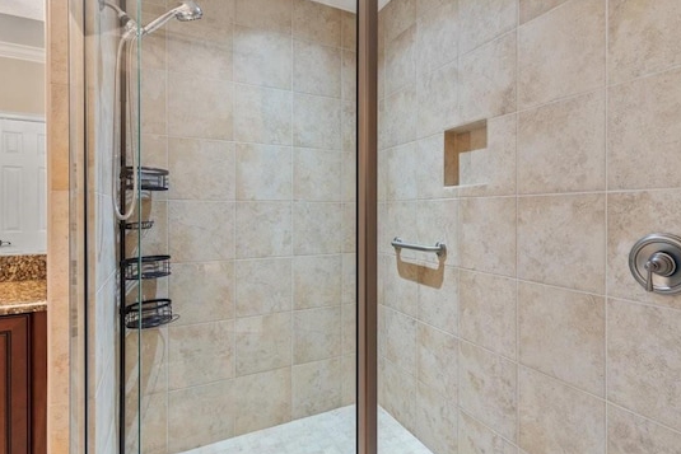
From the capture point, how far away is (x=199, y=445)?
1503 mm

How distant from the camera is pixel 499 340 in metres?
1.32

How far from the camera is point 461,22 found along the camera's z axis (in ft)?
4.78

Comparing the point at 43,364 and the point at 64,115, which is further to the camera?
the point at 43,364

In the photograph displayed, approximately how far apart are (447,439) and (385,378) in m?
0.51

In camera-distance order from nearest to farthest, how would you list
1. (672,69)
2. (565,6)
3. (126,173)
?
1. (672,69)
2. (565,6)
3. (126,173)

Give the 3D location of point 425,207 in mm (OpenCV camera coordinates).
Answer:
(405, -92, 1706)

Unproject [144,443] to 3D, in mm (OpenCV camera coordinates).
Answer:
(-723, 801, 1453)

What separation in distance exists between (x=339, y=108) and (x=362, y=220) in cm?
43

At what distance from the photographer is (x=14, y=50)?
1049mm

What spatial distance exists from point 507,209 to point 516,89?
16.4 inches

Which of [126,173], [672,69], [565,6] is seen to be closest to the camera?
[672,69]

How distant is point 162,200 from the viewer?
1.38m

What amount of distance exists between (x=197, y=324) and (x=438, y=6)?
1685mm

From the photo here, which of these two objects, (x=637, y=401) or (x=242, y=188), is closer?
(x=637, y=401)

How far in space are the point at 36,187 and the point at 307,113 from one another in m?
0.85

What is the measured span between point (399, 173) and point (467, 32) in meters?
0.72

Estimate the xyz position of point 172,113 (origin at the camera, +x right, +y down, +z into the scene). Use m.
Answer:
(-0.61, -0.41, 1.36)

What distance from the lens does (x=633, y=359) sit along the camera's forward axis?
911 mm

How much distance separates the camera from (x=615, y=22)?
2.98 ft

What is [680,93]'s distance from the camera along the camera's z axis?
31.3 inches

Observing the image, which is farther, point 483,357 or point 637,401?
point 483,357

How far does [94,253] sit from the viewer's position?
0.96 metres
